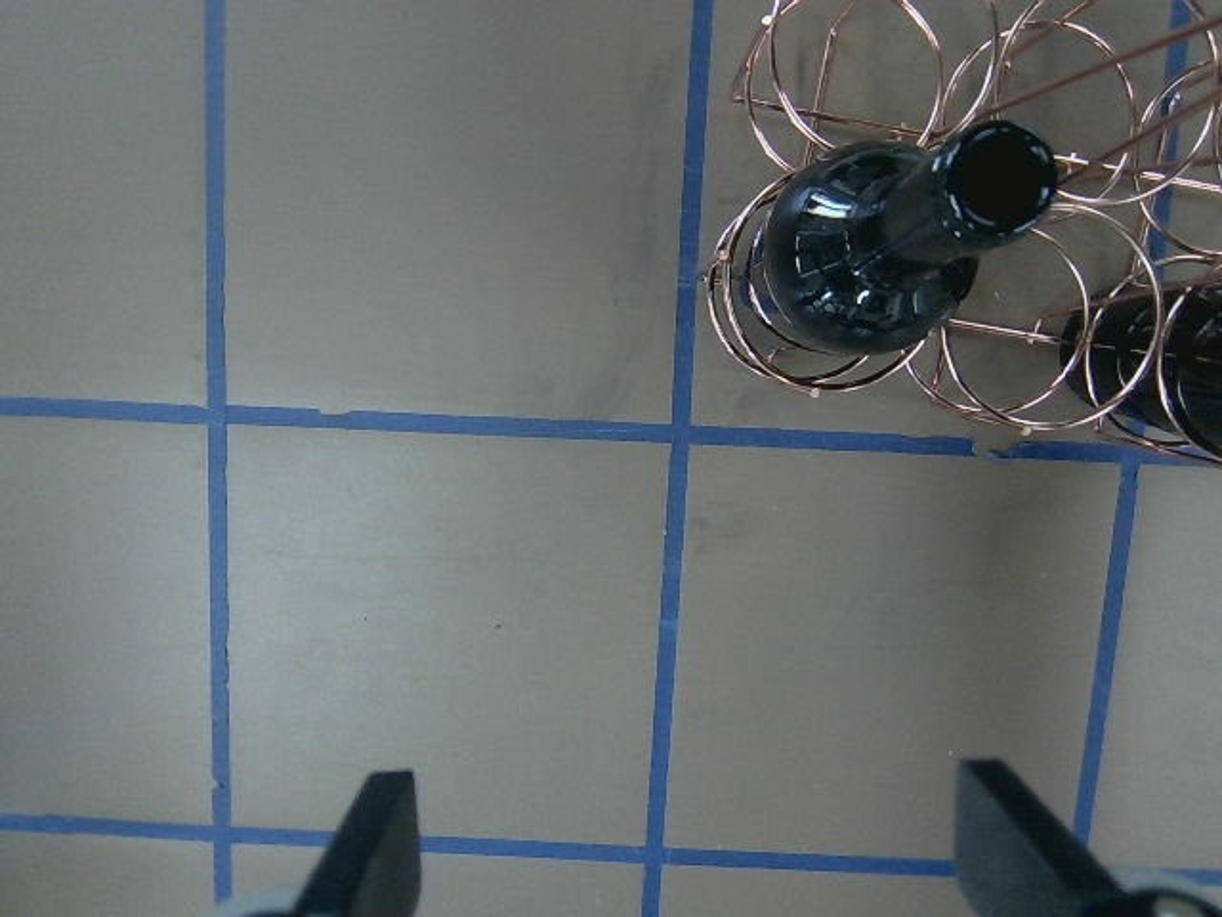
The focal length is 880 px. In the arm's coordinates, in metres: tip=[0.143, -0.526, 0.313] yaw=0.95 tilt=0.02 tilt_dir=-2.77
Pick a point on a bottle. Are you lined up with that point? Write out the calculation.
Bottle: pixel (875, 234)
Going straight down, the gripper lands at: (651, 521)
Gap right in the image ≈ 0.064 m
Gap up in the image ≈ 0.115 m
Image right, in the arm's axes = (cos(yaw), sin(yaw)) = (cos(0.95), sin(0.95)) = (0.582, 0.813)
Image up, in the arm's axes = (-sin(yaw), cos(yaw)) = (-0.813, 0.582)
Move = gap right × image right + gap up × image up = 0.064 × (0.582, 0.813) + 0.115 × (-0.813, 0.582) = (-0.056, 0.119) m
Target = tip + move = (0.143, -0.526) + (-0.056, 0.119) = (0.087, -0.407) m
Length of the move = √((-0.056)² + 0.119²) = 0.132 m
Lined up (within 0.02 m)? 0.132 ≥ 0.02, so no
